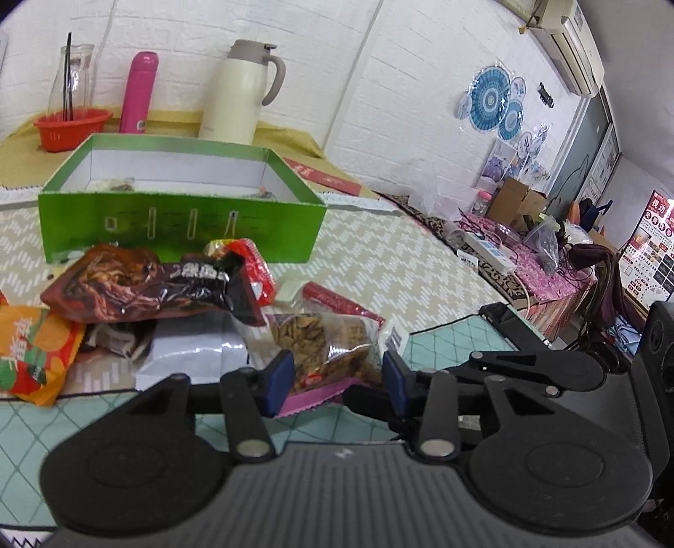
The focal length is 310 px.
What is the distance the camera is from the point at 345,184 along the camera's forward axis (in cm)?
64.5

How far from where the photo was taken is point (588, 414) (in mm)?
110

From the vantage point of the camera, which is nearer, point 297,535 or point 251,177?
point 297,535

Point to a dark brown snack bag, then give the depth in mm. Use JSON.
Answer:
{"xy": [143, 287], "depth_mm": 168}

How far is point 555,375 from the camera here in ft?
0.47

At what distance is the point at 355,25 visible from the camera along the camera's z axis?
2.137 feet

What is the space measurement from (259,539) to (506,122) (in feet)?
5.29

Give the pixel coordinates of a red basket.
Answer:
[71, 126]

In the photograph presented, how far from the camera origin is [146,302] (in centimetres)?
15.9

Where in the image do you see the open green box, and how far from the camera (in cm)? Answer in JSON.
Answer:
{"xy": [185, 227], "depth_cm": 24.0}

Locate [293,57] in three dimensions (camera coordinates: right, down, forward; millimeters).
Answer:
(-136, -567, 645)

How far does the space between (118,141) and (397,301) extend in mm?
418

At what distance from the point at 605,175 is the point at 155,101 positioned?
3.94 meters

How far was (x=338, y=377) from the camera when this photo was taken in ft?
0.50

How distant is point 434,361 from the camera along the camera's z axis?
275 millimetres

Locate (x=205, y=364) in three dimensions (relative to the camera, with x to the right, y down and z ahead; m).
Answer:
(-0.083, 0.050, 0.166)

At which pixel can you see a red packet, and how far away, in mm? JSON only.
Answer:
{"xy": [341, 302], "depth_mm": 267}

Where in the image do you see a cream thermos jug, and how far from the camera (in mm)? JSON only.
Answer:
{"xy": [239, 92], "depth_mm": 545}

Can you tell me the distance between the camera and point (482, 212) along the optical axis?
145.4 cm

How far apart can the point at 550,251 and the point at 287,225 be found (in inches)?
49.23

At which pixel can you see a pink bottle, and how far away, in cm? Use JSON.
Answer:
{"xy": [139, 92], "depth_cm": 44.3}

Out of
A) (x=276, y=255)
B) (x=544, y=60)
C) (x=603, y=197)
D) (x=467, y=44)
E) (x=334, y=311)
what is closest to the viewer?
(x=334, y=311)

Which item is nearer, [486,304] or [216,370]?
[216,370]
